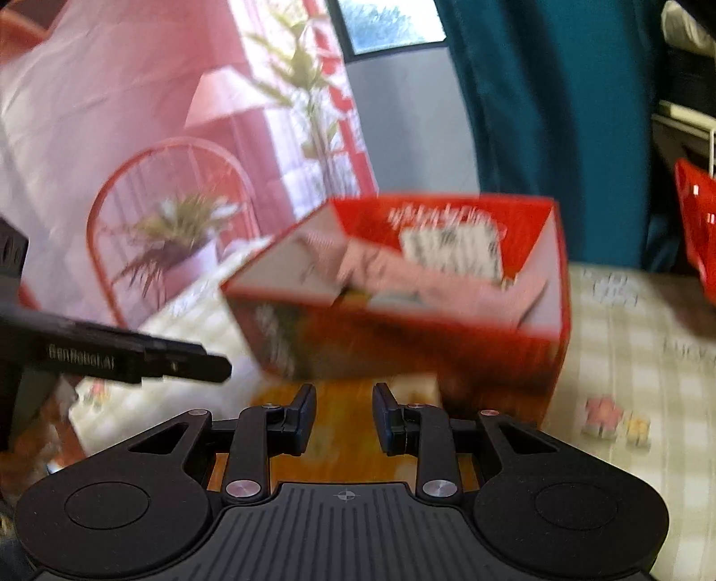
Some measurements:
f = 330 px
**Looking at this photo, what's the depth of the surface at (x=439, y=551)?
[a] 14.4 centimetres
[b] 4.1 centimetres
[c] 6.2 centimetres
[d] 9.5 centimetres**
b

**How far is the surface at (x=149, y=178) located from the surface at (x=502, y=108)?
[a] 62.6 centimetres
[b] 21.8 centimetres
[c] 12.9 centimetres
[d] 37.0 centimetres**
a

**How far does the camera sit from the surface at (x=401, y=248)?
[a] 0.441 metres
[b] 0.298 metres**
a

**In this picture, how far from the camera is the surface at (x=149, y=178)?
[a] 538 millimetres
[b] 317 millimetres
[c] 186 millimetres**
a

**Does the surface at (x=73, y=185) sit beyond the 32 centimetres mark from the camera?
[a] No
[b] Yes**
b

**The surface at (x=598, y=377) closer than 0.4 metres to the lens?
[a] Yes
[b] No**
a

